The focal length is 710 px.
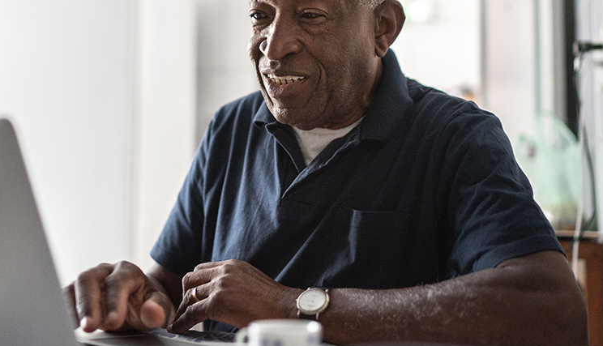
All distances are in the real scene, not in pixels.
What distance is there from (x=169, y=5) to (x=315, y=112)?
72.6 inches

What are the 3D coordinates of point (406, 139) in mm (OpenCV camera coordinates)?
(167, -54, 1157)

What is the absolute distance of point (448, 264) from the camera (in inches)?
42.7

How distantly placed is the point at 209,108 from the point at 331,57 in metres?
2.02

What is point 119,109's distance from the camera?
2.66 metres

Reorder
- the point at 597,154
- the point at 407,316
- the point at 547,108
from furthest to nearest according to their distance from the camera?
the point at 547,108
the point at 597,154
the point at 407,316

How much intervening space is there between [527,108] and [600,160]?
2.34ft

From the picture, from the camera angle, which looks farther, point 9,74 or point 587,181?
point 9,74

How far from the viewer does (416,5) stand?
557cm

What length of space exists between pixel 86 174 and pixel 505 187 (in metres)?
2.04

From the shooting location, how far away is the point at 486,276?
0.88 m

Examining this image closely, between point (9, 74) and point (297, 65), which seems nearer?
point (297, 65)

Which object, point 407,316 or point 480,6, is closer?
point 407,316

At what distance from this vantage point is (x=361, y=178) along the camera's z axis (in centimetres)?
114

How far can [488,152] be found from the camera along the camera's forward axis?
1.04 meters

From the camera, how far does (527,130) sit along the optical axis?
8.18ft

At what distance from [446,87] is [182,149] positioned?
3029 millimetres

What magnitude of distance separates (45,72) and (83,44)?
0.20m

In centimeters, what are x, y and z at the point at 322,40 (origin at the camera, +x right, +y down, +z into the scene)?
(4, -22, 118)

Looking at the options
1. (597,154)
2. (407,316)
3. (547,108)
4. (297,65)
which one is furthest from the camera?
(547,108)

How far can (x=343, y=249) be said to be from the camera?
3.67 ft

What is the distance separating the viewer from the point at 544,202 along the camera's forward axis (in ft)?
6.55

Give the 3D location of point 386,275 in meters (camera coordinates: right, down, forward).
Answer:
(0.13, 0.15, 1.10)
